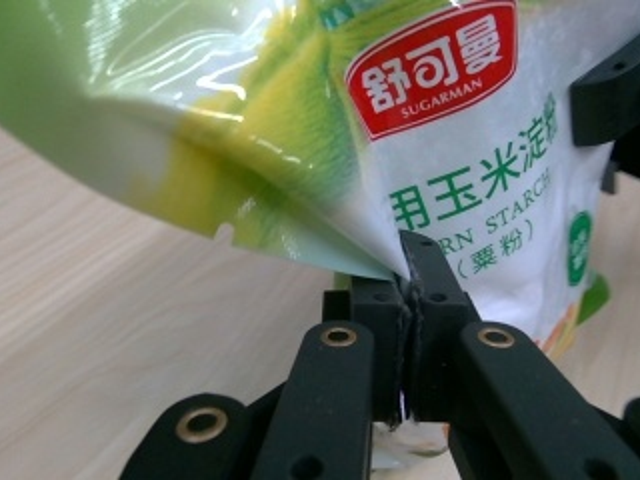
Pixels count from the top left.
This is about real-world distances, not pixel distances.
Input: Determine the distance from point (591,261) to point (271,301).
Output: 20.0 cm.
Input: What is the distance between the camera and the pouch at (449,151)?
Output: 10.3 cm.
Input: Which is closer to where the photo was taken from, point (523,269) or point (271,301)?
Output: Point (523,269).
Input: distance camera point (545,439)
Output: 4.9 cm.
